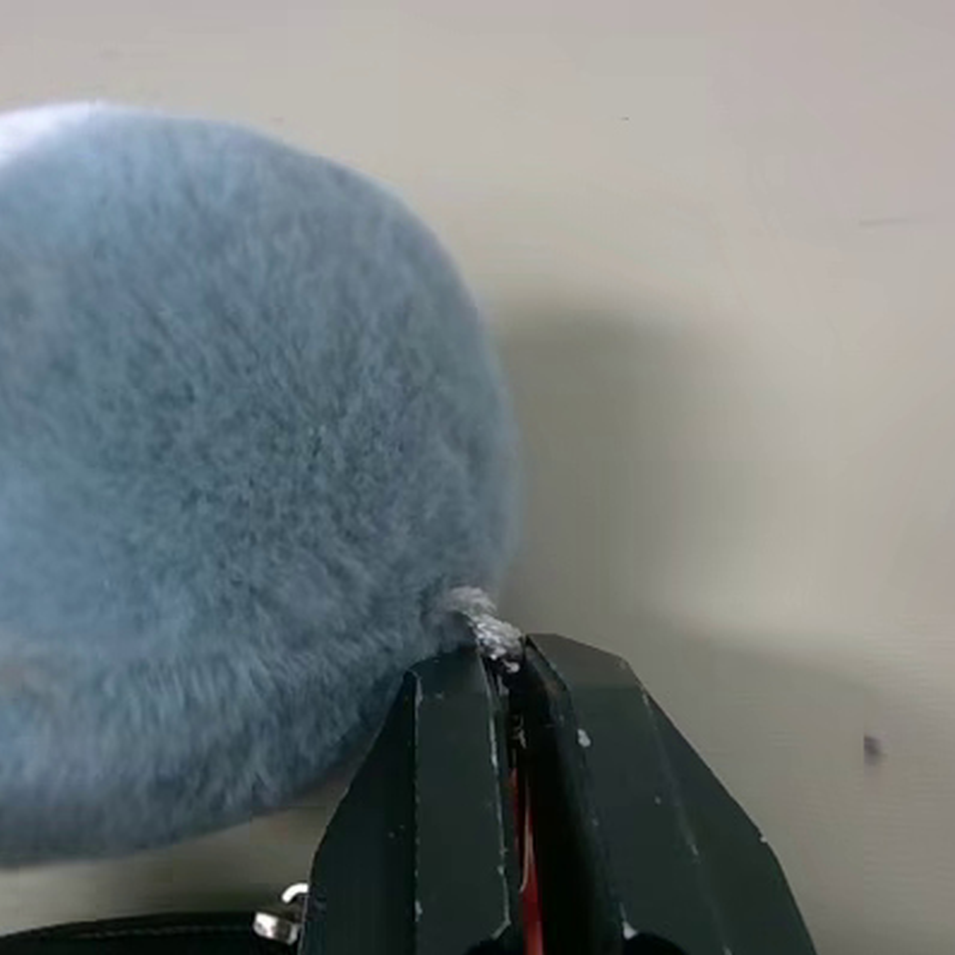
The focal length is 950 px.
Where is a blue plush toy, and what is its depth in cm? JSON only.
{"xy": [75, 469], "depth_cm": 7.6}
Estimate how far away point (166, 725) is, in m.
0.079
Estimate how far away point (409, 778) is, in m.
0.071
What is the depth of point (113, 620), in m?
0.077
